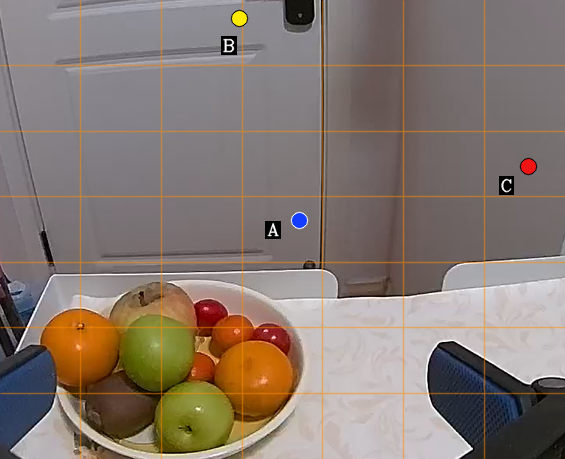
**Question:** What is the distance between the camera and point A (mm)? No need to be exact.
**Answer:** 1514 mm

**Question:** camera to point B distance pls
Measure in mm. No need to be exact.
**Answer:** 1226 mm

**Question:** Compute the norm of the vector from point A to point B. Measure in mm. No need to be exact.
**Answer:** 548 mm

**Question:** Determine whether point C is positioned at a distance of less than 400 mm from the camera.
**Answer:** no

